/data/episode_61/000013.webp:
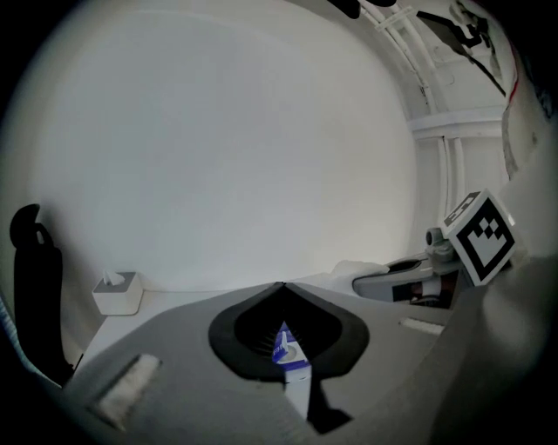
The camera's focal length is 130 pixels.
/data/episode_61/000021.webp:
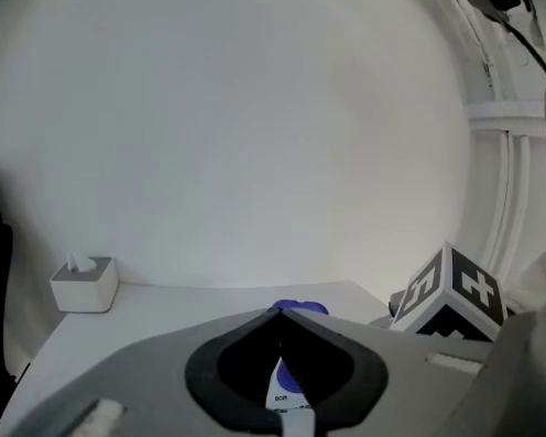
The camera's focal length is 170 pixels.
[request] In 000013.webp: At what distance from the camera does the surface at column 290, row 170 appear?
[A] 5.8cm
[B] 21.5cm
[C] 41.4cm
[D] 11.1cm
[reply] C
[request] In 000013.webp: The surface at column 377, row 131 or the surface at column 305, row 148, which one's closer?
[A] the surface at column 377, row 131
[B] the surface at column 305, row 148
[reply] B
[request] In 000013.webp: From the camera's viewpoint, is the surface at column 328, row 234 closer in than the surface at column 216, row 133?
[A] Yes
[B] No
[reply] B
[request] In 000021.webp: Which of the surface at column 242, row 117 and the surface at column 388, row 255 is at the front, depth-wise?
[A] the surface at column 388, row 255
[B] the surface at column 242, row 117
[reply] B
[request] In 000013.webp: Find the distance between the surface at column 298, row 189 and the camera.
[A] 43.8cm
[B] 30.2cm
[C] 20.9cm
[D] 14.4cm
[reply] A
